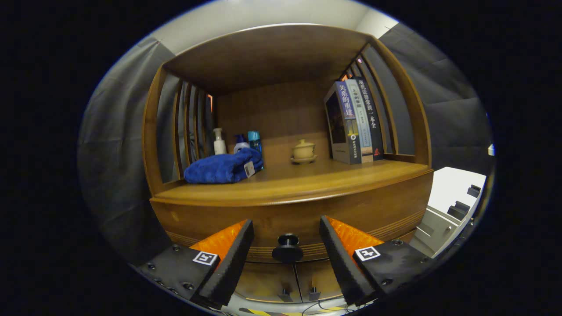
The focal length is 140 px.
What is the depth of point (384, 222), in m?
0.174
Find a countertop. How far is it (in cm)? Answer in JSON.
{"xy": [307, 182], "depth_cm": 23.8}
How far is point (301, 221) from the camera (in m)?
0.176
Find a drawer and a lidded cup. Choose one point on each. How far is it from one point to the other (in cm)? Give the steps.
Drawer: pixel (281, 220), depth: about 17.7 cm
Lidded cup: pixel (303, 151), depth: about 46.3 cm
Difference in the image plane: about 14.6 cm
Depth difference = 46.3 - 17.7 = 28.6 cm
Straight-line distance = sqrt(difference in the image plane^2 + depth difference^2) = sqrt(14.6^2 + 28.6^2) = 32.1 cm
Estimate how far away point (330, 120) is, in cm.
44.4
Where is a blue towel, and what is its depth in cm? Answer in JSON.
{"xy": [223, 166], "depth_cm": 29.8}
